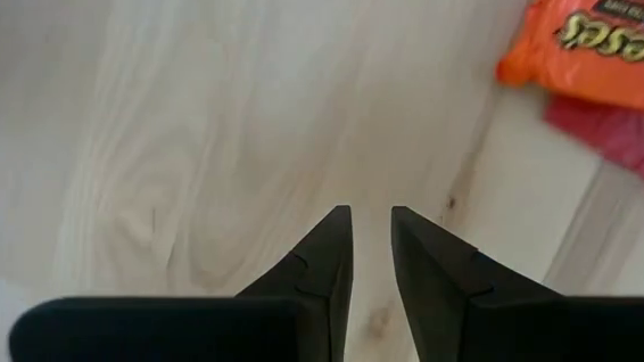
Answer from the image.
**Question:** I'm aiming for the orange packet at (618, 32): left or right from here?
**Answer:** right

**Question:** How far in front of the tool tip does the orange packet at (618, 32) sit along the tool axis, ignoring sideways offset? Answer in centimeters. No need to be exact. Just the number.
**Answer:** 2

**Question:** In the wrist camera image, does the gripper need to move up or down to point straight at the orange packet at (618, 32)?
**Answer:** up

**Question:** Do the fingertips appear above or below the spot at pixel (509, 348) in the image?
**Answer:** above

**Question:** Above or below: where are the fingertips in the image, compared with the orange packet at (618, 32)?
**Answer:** below

